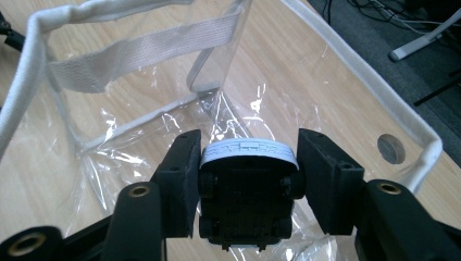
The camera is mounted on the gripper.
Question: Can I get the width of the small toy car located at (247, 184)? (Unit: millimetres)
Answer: 36

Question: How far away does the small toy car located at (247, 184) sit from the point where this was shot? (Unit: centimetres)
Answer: 9.2

